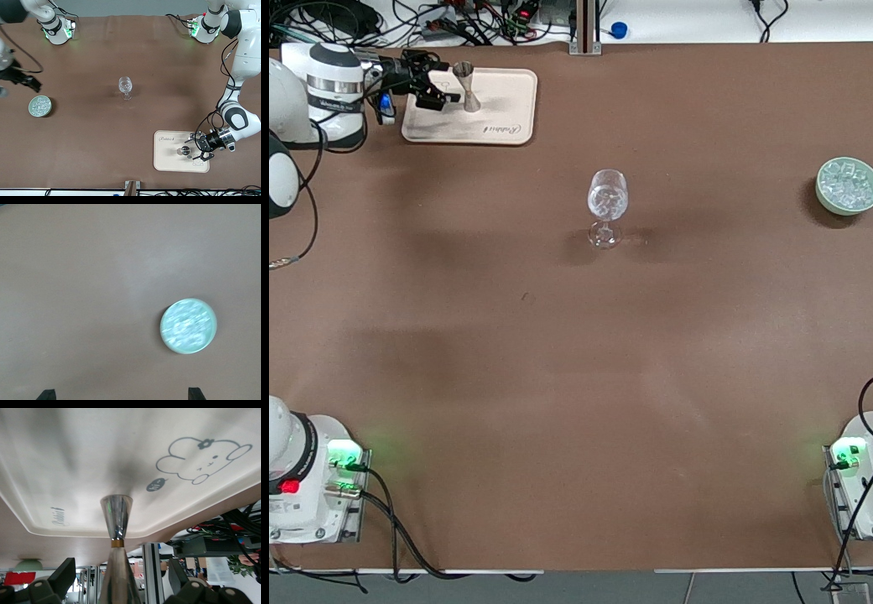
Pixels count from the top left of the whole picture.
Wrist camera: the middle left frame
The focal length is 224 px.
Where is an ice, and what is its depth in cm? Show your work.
Location: (189, 324)
Opposite edges: (167, 346), (208, 305)
Apparent size = sqrt((208 - 167)**2 + (346 - 305)**2) = 58 px
Physical size ~ 14.5 cm
Depth = focal length * physical size / apparent size = 224 * 14.5 / 58 = 56.0 cm
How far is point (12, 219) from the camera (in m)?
0.574
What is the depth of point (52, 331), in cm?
59.3
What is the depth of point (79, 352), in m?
0.599
